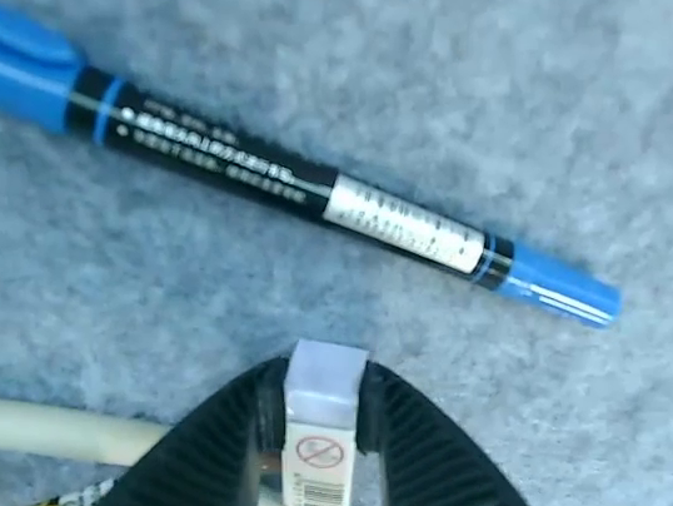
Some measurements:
Between the white stick at (x=318, y=466) and the blue marker at (x=275, y=177), the more distant from the lens is the white stick.
The camera sees the spot at (x=395, y=198) at a depth of 9.8 centimetres.
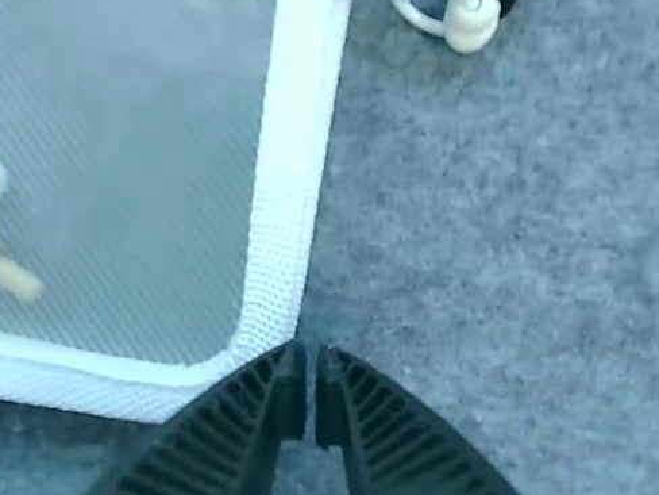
The camera sees the spot at (x=650, y=330) at a depth of 13.3 centimetres.
